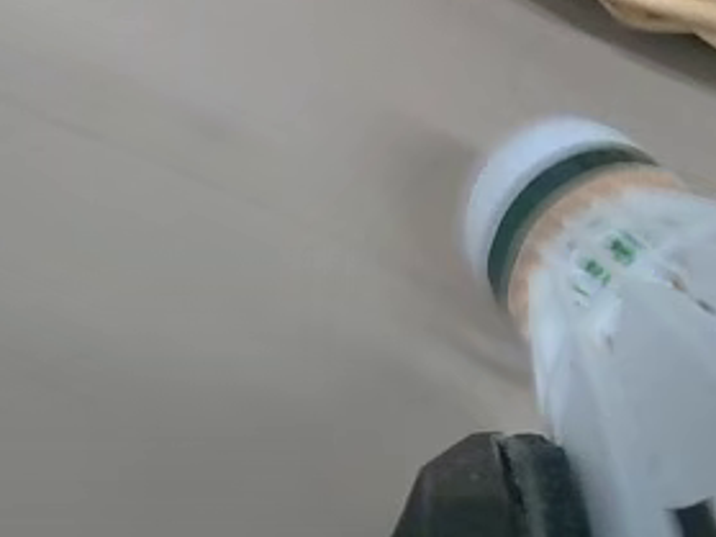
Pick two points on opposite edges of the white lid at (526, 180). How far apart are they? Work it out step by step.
Actual size ≈ 2.3 cm
Edge pixels: (463, 236), (595, 121)
Size in pixels = √((595 - 463)² + (236 - 121)²) = 175 px
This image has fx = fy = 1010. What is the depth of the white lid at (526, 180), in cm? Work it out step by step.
Depth = focal length × actual size / size in pixels = 1010 × 2.3 / 175 = 13.3 cm
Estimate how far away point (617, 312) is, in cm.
10.6
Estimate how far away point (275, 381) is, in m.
0.123
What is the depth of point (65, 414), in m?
0.110
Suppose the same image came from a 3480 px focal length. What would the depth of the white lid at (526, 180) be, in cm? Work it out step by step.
Depth = focal length × actual size / size in pixels = 3480 × 2.3 / 175 = 45.7 cm
